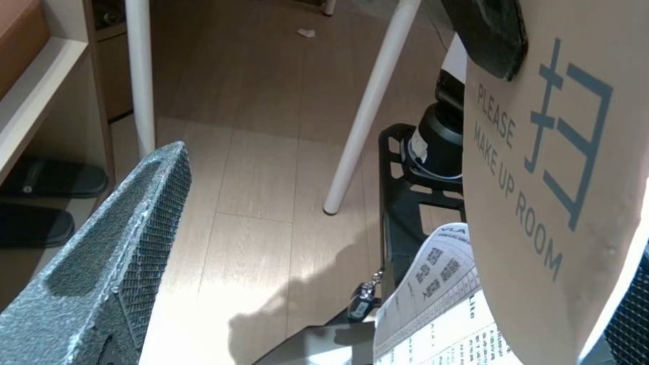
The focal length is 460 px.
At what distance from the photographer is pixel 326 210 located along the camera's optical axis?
121.9 centimetres

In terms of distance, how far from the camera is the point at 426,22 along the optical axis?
7.076ft

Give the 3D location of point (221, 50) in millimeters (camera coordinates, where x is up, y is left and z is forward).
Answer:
(450, 349, 1560)

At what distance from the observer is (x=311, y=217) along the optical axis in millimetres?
1206

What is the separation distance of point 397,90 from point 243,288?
996 millimetres

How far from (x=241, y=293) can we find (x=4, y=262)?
455 mm

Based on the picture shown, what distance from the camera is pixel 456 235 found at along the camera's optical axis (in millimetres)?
310

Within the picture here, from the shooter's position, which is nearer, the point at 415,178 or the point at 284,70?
the point at 415,178

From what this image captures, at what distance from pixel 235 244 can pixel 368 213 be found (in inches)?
15.00

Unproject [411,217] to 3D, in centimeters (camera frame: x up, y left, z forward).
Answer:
(-4.2, -10.7, 57.6)

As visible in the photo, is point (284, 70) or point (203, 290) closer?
point (203, 290)

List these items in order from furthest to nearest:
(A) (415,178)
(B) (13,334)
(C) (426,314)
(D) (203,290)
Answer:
(D) (203,290) → (A) (415,178) → (C) (426,314) → (B) (13,334)

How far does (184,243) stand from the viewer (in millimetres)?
1056

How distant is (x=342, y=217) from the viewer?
123.6 cm

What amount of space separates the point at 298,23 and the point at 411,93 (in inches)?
20.47

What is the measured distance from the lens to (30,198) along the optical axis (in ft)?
3.119

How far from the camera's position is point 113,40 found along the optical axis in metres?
1.088

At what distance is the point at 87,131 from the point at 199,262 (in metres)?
0.362

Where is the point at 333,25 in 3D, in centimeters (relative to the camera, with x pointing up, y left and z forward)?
(63.8, -3.5, 185.9)

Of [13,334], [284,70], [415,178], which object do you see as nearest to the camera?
[13,334]

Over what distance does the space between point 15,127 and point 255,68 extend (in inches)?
38.12

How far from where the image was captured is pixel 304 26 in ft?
5.883

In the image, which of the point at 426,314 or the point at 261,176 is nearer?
the point at 426,314
